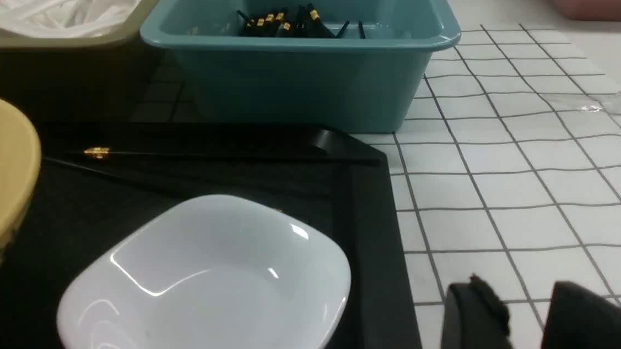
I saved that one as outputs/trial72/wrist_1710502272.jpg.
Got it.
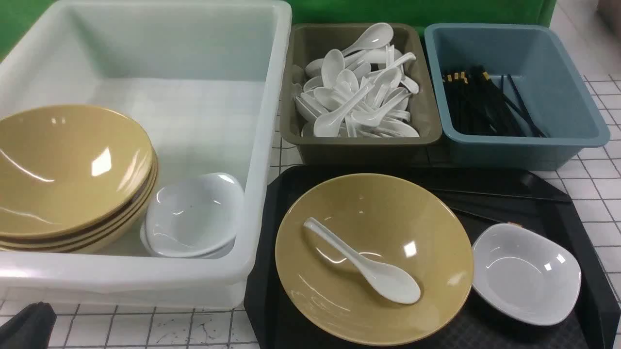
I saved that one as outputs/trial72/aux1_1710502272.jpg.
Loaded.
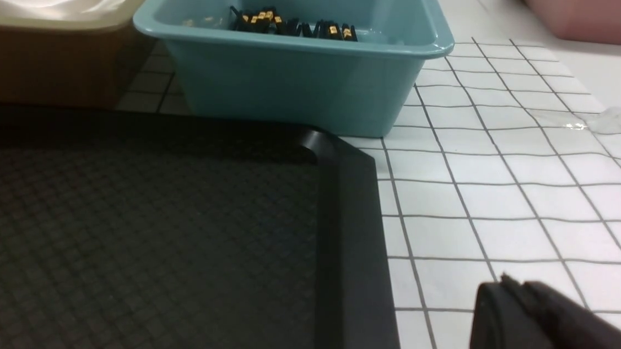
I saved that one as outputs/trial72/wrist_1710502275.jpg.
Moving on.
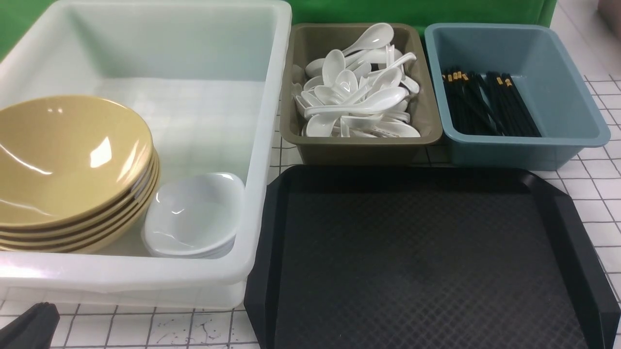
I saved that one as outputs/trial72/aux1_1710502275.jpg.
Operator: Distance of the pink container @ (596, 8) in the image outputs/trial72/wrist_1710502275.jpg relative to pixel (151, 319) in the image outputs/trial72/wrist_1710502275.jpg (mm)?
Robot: 596mm
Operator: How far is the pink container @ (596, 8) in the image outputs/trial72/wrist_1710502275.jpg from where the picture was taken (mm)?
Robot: 586mm
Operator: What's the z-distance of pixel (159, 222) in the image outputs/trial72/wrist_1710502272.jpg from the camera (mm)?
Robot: 292mm
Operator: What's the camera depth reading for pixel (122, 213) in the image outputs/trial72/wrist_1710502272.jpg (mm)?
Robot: 339mm
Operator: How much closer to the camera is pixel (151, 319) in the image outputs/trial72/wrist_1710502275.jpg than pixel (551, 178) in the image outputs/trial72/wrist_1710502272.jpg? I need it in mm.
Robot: 101mm
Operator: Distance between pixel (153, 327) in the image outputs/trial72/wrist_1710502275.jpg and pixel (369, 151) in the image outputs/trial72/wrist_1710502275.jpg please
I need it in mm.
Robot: 215mm
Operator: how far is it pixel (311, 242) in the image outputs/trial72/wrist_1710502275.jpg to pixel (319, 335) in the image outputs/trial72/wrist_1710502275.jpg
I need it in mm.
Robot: 70mm
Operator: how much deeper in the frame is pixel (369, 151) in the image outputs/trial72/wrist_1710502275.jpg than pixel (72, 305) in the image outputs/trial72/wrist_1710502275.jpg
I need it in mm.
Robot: 135mm
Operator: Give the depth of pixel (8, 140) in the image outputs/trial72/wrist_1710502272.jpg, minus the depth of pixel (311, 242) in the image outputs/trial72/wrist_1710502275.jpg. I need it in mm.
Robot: -41mm
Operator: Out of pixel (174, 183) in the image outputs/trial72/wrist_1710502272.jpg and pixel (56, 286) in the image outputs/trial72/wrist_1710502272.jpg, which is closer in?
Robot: pixel (56, 286) in the image outputs/trial72/wrist_1710502272.jpg
